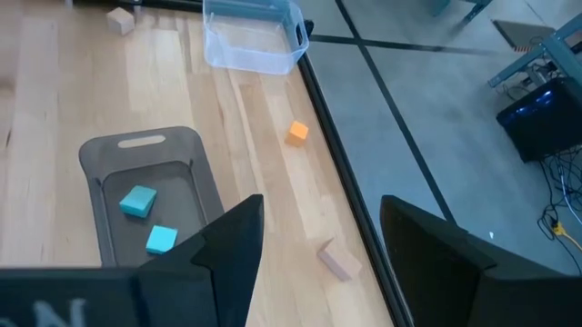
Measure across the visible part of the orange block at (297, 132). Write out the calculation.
True size ≈ 4.3 cm
Edge pixels: (292, 145), (301, 124)
Size in the image = √((301 - 292)² + (145 - 124)²) = 23 px
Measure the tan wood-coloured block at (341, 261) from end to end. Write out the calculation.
True size ≈ 6.8 cm
Edge pixels: (324, 244), (355, 275)
Size in the image = √((355 - 324)² + (275 - 244)²) = 44 px
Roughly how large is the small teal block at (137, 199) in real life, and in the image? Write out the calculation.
True size ≈ 4.0 cm
Edge pixels: (132, 214), (142, 186)
Size in the image = √((142 - 132)² + (214 - 186)²) = 30 px
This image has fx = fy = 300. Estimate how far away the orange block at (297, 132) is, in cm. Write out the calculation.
Distance from the camera = focal length × true size / size in the image = 300 × 4.3 / 23 = 56.1 cm
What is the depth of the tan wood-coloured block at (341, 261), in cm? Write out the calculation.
Distance from the camera = focal length × true size / size in the image = 300 × 6.8 / 44 = 46.4 cm
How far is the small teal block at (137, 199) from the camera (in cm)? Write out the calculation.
Distance from the camera = focal length × true size / size in the image = 300 × 4.0 / 30 = 40.0 cm
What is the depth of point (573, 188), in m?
2.38
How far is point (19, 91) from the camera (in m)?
0.42
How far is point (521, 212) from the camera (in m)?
2.10
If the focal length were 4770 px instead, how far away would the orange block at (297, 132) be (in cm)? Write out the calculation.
Distance from the camera = focal length × true size / size in the image = 4770 × 4.3 / 23 = 891.8 cm
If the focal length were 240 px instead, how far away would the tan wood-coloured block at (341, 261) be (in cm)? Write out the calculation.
Distance from the camera = focal length × true size / size in the image = 240 × 6.8 / 44 = 37.1 cm
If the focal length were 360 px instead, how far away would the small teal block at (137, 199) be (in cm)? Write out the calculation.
Distance from the camera = focal length × true size / size in the image = 360 × 4.0 / 30 = 48.0 cm
